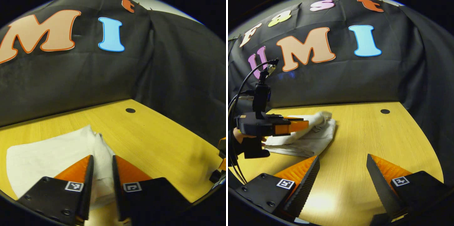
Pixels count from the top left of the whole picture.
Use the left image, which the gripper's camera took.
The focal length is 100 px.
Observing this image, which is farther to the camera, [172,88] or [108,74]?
[172,88]

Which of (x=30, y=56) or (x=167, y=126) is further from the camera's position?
(x=167, y=126)

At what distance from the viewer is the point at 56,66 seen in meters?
0.301

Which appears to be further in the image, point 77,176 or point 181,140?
point 181,140

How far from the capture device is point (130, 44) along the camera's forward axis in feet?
1.433

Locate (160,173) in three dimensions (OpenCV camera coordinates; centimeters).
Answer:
(13.7, 18.8, 20.8)

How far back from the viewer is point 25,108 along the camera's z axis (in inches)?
12.11

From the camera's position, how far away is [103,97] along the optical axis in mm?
527

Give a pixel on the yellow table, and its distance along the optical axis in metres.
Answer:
(155, 138), 0.343 metres

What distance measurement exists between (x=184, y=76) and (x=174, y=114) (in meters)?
0.364

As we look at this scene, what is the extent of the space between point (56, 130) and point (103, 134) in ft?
0.579

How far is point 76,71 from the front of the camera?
1.191 ft

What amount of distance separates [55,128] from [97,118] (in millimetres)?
185

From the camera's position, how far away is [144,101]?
2.414ft

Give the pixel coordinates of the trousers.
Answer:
(51, 158)

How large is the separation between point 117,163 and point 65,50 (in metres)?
0.425

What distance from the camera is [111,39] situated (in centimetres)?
35.8

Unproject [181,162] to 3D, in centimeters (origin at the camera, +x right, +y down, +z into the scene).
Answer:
(23.1, 18.2, 23.6)

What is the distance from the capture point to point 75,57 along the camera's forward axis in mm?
325
